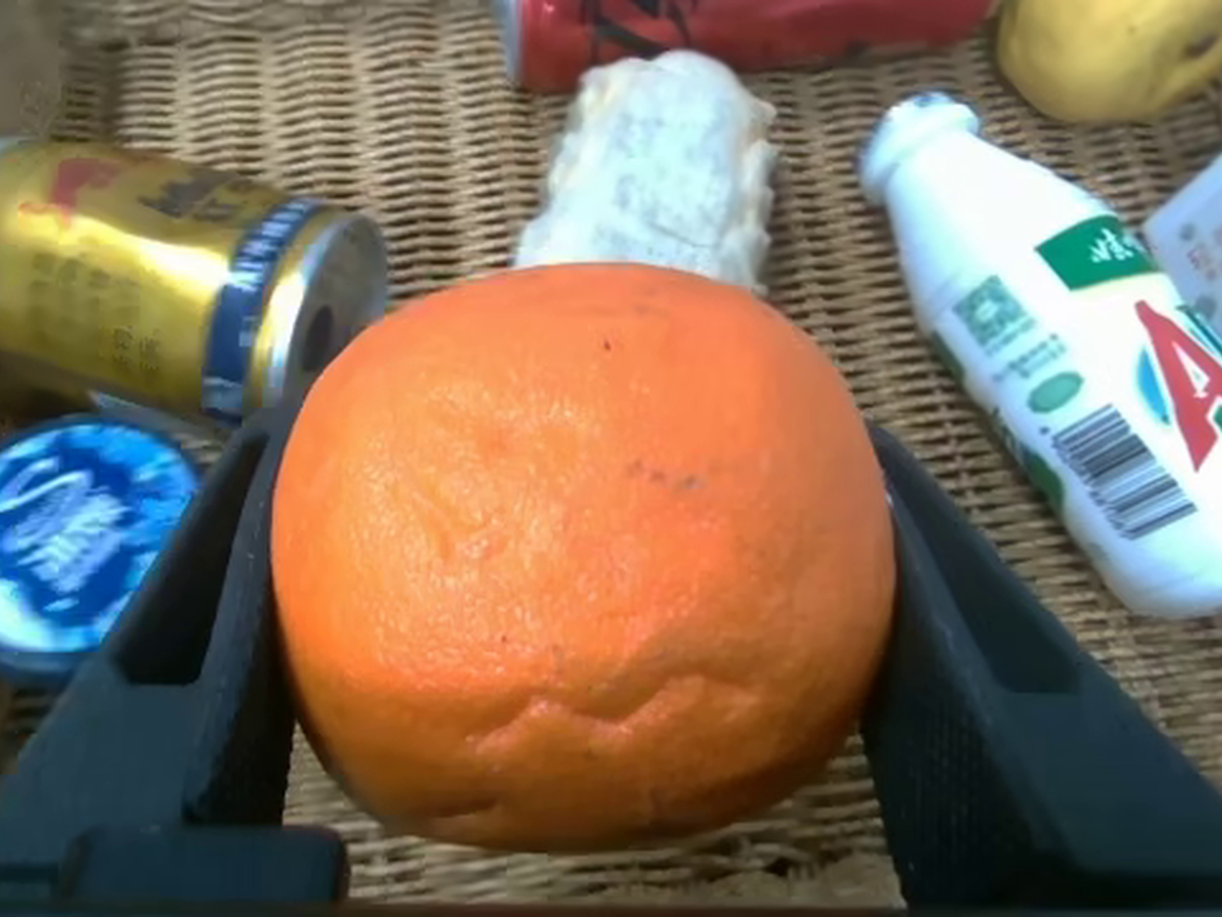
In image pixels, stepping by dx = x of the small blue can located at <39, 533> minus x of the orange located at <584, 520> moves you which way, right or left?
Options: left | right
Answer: left
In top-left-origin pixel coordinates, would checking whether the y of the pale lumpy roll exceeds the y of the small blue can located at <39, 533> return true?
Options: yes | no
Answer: no
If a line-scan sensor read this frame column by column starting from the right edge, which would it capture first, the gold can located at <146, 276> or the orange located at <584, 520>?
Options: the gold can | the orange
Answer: the orange
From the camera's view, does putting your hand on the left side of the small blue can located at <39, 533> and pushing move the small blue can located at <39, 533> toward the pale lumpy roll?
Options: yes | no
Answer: yes
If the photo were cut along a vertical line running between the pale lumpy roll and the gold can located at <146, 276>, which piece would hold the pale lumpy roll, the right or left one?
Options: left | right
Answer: right
